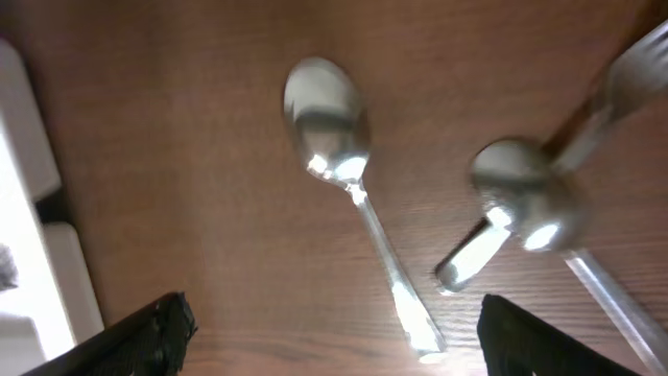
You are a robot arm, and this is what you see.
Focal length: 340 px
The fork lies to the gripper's right.
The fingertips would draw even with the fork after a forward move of 10.4 centimeters.
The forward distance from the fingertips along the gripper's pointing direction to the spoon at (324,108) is 11.1 centimeters.
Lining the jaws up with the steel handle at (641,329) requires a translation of 18.1 centimeters to the right and 8.7 centimeters down.
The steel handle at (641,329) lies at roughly 19.7 centimeters from the camera.
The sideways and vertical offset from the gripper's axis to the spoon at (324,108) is 0.4 centimeters to the left and 3.4 centimeters up.
